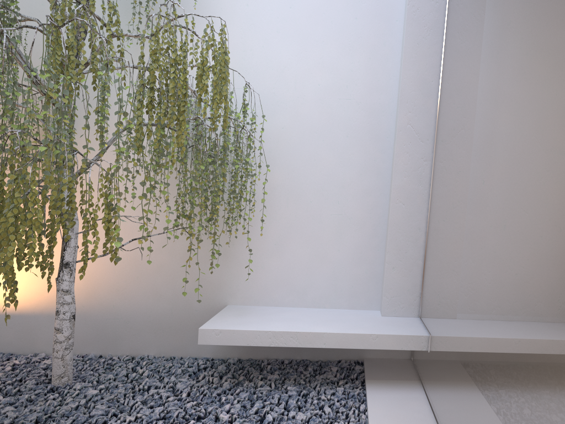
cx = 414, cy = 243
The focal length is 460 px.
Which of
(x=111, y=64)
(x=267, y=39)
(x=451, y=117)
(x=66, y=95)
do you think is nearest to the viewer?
(x=66, y=95)

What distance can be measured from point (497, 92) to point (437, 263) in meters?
1.30

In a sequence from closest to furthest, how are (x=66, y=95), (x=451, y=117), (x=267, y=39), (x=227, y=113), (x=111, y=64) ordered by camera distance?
1. (x=66, y=95)
2. (x=111, y=64)
3. (x=227, y=113)
4. (x=451, y=117)
5. (x=267, y=39)

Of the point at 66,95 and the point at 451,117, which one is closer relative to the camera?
the point at 66,95

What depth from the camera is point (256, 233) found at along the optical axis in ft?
11.6

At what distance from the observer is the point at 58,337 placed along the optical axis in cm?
285

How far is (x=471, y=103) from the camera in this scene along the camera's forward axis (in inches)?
94.9

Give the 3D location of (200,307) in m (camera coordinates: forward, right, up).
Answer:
(3.52, -1.60, -0.48)

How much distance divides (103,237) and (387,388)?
2.35 metres

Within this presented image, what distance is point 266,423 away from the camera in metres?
2.59

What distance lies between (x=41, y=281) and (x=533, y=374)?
3633 mm

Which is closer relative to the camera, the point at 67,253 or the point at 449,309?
the point at 449,309

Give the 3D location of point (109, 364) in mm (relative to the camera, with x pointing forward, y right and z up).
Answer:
(3293, -2139, -860)

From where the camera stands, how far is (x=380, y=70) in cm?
354

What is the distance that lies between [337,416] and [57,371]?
1769 mm

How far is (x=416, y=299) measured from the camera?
11.6ft

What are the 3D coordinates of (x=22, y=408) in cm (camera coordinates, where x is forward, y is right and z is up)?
(256, -214, -91)

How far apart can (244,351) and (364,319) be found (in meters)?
1.01

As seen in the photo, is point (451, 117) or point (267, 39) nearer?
point (451, 117)

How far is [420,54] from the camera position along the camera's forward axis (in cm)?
339

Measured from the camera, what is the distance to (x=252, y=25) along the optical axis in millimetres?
3401

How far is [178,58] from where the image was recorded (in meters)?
2.24

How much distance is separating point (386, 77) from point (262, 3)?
1.04 m
